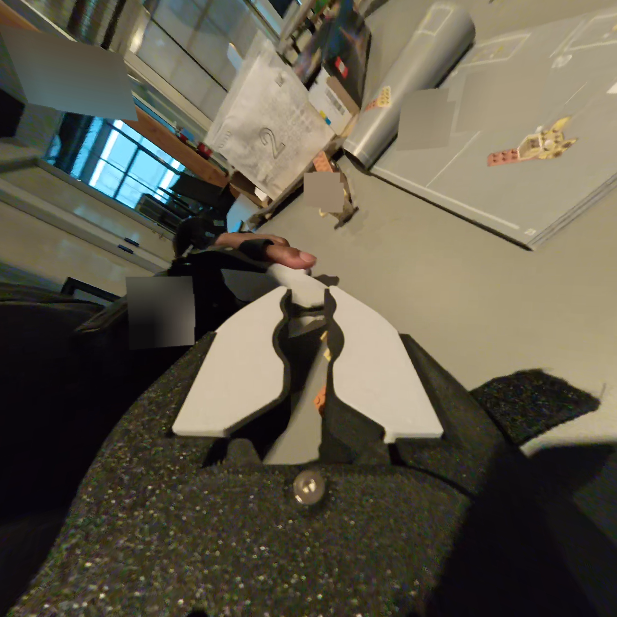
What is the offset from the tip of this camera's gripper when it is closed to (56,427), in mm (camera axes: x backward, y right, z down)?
(-20, -160, 85)

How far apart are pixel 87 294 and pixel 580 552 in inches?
38.38

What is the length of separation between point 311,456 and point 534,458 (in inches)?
4.63

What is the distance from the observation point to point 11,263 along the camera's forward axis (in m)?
1.862

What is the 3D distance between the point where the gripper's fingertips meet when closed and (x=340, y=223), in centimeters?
15.4

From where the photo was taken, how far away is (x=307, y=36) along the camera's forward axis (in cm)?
435.2

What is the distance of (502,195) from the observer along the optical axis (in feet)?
0.471

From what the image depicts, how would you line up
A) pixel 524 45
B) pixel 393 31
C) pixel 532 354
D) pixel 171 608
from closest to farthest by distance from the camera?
pixel 171 608 < pixel 532 354 < pixel 524 45 < pixel 393 31

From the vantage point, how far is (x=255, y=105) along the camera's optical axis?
36.8cm

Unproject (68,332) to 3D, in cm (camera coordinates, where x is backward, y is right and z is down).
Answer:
(-21.0, -19.4, 1.9)

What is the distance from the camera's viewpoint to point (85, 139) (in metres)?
4.718

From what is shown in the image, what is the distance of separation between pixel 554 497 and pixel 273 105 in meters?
0.463

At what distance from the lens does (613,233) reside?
0.105m

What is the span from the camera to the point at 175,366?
80mm

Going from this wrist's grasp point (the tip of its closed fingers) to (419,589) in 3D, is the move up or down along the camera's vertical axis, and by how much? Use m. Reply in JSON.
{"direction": "down", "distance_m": 0.051}

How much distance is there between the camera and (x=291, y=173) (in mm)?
423

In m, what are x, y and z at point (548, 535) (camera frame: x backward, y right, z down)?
(-0.084, 0.078, 0.073)

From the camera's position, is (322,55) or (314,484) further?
(322,55)

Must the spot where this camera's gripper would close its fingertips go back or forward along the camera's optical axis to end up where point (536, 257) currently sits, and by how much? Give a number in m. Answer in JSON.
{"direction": "back", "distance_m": 0.022}

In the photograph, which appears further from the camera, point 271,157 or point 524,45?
point 271,157

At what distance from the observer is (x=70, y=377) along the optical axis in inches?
7.02

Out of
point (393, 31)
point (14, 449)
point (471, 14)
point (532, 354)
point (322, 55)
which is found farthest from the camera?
point (393, 31)

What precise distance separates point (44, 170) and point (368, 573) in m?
4.931

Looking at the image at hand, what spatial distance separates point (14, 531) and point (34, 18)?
4742 millimetres

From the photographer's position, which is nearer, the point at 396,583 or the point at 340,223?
the point at 396,583

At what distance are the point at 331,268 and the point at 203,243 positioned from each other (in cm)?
52.3

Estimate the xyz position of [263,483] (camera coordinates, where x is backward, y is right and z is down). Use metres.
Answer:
(-0.050, -0.009, 0.034)
